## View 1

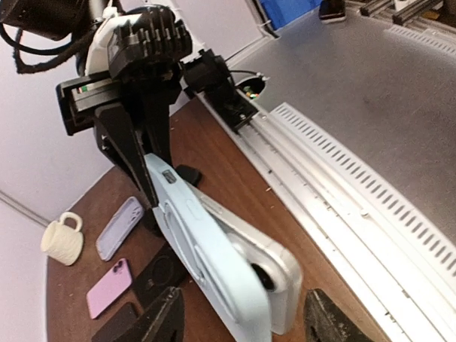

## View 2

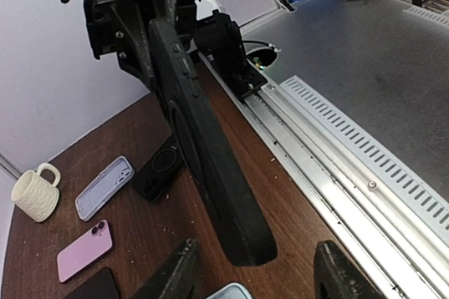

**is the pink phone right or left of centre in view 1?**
left

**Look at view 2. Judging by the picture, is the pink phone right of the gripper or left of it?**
left

